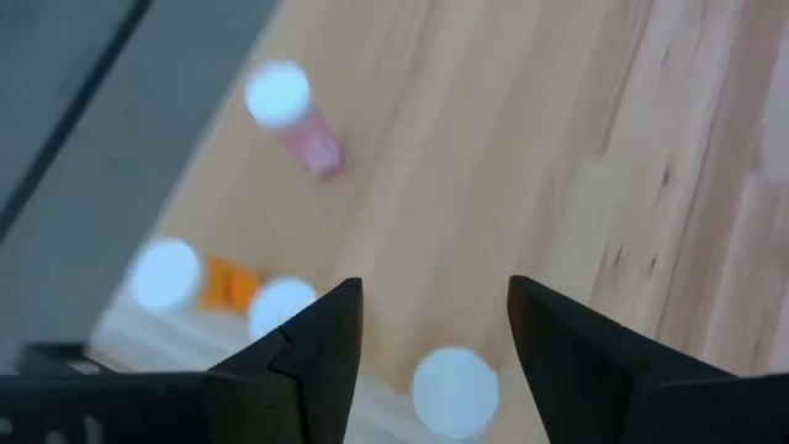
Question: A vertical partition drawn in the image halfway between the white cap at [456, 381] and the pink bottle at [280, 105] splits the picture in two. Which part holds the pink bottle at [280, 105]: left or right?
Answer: left

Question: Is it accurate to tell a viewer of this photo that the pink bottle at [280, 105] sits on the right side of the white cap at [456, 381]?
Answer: no

